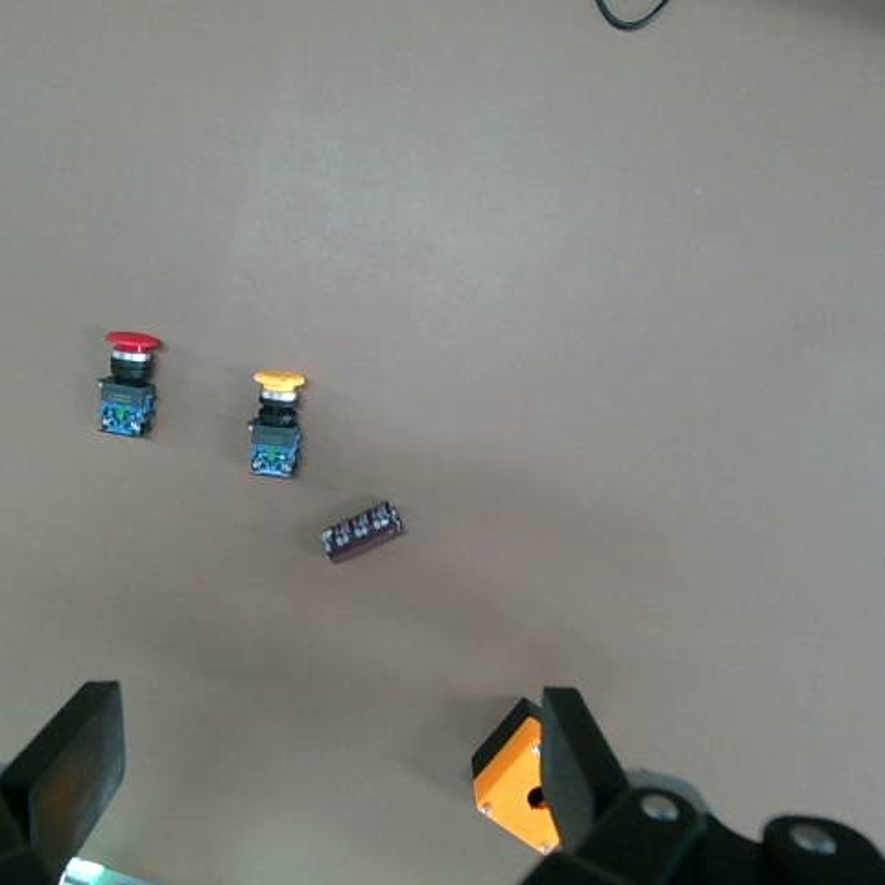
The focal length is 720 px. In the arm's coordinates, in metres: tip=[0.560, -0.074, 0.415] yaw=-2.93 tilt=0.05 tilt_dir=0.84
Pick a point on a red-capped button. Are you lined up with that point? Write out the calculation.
Red-capped button: at (133, 342)
Going straight down, the gripper lands at: (389, 443)
Gap right in the image ≈ -0.194 m
Gap up in the image ≈ 0.083 m
Image right, in the arm's axes = (cos(yaw), sin(yaw)) = (cos(-2.93), sin(-2.93)) = (-0.978, -0.210)
Image up, in the arm's axes = (-sin(yaw), cos(yaw)) = (0.210, -0.978)
Move = gap right × image right + gap up × image up = -0.194 × (-0.978, -0.210) + 0.083 × (0.210, -0.978) = (0.207, -0.040) m
New position = tip + move = (0.560, -0.074) + (0.207, -0.040) = (0.767, -0.114) m
Length of the move = √(0.207² + (-0.040)²) = 0.211 m
Lined up (within 0.02 m)? 0.211 ≥ 0.02, so no
